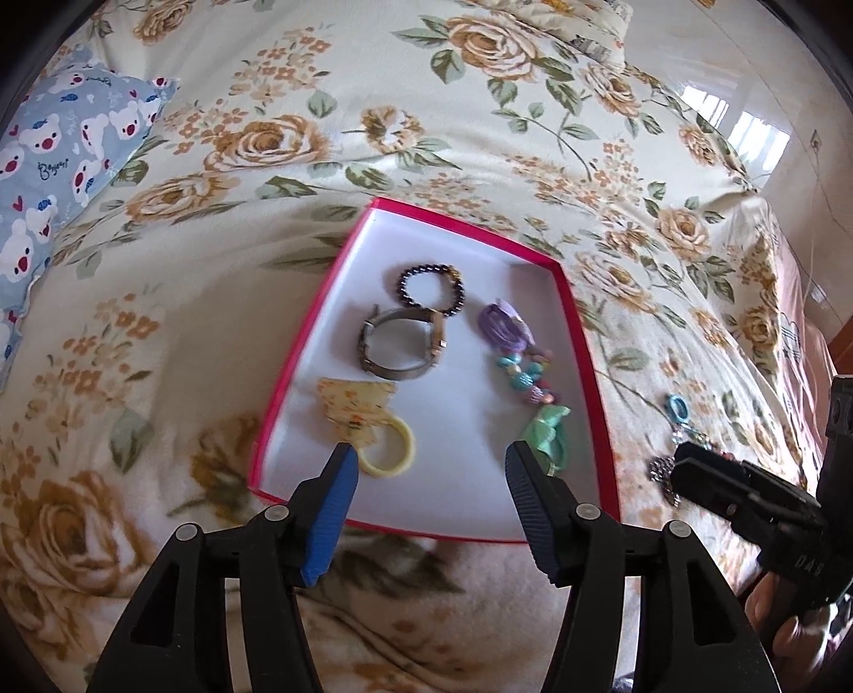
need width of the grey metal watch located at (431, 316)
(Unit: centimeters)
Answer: 5.8cm
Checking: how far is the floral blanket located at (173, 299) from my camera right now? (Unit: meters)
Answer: 0.212m
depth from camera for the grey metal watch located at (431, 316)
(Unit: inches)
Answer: 9.0in
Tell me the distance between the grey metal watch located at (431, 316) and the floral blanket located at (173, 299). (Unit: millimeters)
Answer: 222mm
